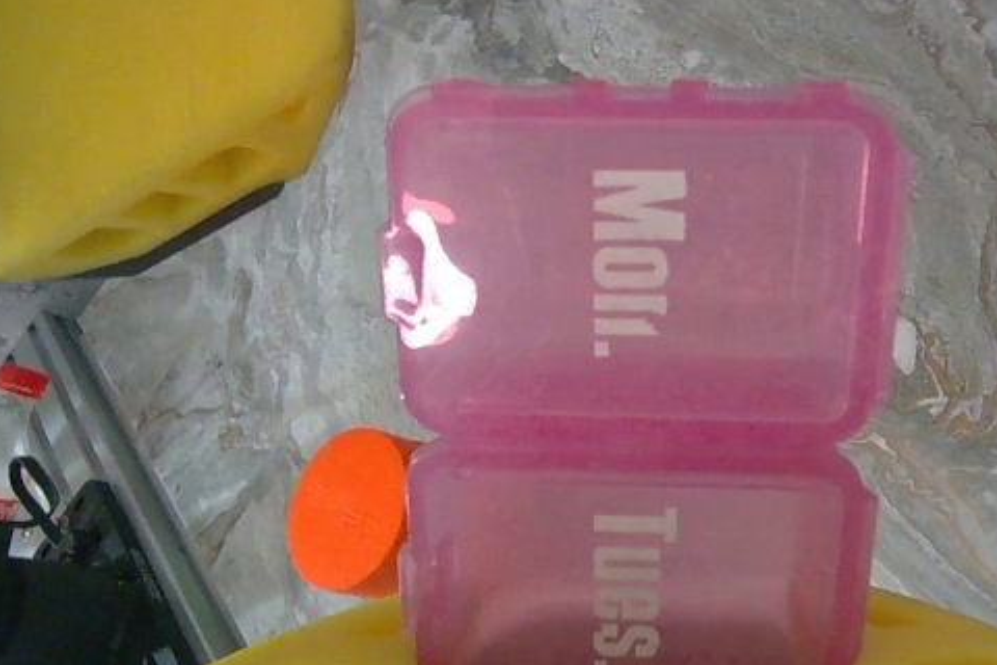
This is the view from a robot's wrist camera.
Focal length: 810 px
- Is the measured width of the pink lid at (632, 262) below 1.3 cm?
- No.
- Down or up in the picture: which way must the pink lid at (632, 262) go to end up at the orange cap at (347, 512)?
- Down.
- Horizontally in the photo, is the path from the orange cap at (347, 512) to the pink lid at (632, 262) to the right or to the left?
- Right.
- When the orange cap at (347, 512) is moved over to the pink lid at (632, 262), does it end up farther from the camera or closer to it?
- Closer.
